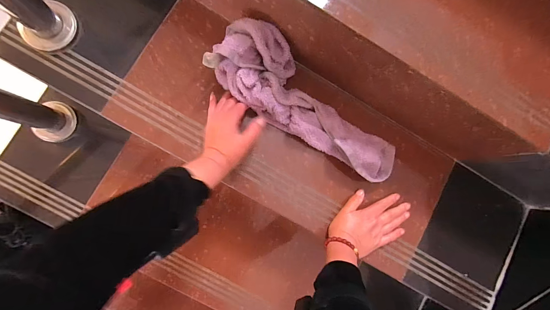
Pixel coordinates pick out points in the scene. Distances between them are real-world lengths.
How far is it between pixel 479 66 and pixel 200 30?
438mm

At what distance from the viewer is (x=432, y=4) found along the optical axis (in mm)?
361

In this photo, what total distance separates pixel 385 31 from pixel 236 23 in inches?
8.39

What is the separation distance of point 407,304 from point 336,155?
0.463 m

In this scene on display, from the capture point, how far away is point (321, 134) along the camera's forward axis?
0.462 m

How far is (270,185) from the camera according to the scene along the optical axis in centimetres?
46.9

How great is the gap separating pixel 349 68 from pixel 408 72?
0.101 m

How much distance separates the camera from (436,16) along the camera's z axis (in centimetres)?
36.0

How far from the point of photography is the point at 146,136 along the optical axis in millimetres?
452

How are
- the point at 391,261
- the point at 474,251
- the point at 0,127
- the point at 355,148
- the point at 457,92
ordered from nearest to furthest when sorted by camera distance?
the point at 457,92 < the point at 355,148 < the point at 391,261 < the point at 474,251 < the point at 0,127

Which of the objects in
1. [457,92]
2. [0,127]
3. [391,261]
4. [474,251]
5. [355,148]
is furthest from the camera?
[0,127]

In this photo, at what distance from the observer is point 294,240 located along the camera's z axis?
62.9 cm

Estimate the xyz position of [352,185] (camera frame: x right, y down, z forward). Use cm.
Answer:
(14.2, 5.6, 49.2)

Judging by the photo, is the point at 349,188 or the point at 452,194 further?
the point at 452,194

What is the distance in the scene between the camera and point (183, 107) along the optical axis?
0.462 meters

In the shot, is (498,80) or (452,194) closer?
(498,80)

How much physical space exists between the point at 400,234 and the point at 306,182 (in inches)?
7.76

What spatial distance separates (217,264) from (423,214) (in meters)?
0.441

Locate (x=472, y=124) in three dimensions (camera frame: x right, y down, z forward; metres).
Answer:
(0.293, -0.045, 0.397)

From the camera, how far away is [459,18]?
36.6cm

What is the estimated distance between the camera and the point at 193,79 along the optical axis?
0.466m

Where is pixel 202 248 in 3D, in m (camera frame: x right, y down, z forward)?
(-0.162, 0.209, 0.598)

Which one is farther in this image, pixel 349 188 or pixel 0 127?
pixel 0 127
